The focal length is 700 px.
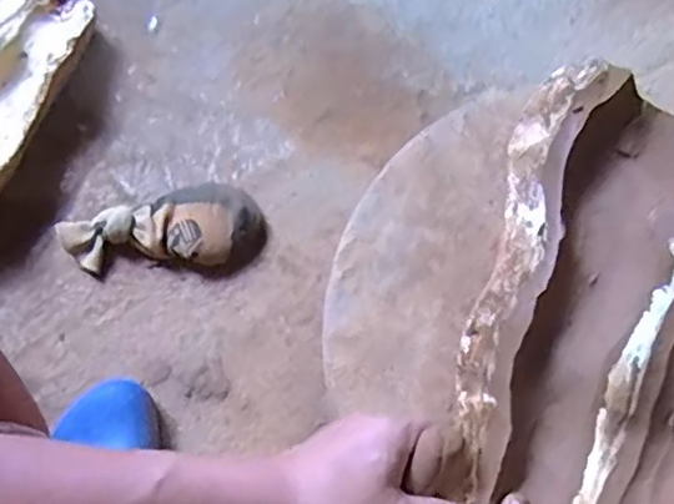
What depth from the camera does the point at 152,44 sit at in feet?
2.861

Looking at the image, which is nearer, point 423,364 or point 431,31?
point 423,364

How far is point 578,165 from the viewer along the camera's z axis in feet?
1.611

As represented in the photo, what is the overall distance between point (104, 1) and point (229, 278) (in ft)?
1.374

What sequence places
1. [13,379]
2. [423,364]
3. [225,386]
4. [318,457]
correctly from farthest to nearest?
1. [225,386]
2. [423,364]
3. [13,379]
4. [318,457]

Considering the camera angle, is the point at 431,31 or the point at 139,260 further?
the point at 431,31

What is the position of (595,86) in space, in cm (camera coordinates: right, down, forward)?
(18.2, -11.6, 49.3)

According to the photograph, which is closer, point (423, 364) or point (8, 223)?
point (423, 364)

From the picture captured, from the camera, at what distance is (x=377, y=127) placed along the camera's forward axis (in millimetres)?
846

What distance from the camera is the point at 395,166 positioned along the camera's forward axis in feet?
1.765

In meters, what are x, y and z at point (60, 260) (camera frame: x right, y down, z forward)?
(-0.310, 0.009, 0.788)

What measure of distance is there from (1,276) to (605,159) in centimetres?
64.5

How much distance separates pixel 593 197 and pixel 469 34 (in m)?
0.469

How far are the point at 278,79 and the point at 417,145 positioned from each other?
38.3 centimetres

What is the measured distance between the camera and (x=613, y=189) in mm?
507

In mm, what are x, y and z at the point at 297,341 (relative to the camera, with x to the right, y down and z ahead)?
(-44, 100, 790)

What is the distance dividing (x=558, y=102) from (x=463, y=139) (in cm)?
8.2

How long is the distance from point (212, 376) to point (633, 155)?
48.4cm

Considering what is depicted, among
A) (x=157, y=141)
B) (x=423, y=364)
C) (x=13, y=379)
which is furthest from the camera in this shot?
(x=157, y=141)

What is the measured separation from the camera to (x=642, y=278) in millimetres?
464

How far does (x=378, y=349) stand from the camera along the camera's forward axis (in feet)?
1.641

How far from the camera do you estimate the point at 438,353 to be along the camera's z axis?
501mm

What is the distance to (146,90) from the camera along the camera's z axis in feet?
2.797
